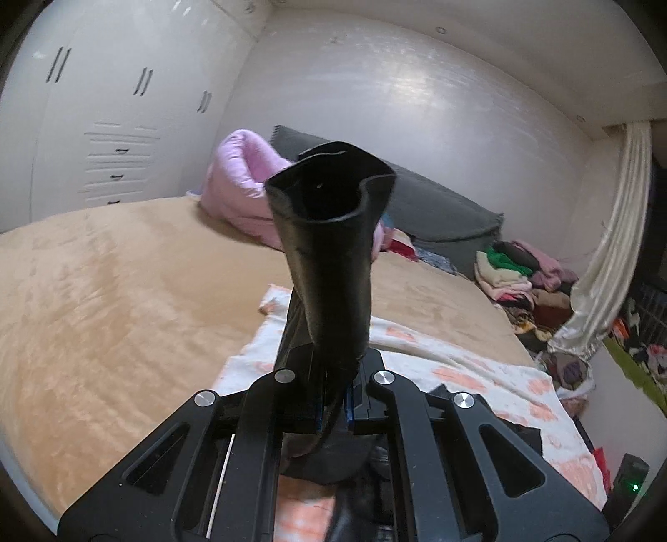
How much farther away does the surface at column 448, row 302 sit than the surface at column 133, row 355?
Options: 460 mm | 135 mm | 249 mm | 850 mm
850 mm

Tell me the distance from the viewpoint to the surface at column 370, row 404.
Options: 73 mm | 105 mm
73 mm

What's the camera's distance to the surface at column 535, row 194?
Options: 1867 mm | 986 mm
1867 mm

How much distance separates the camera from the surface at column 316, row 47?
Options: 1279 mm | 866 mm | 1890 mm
1890 mm

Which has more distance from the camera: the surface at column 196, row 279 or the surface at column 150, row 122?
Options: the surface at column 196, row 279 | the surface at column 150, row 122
the surface at column 150, row 122

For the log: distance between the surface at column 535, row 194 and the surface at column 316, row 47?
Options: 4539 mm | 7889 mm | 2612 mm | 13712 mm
2612 mm

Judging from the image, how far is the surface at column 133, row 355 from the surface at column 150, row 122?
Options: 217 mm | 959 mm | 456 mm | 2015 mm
2015 mm

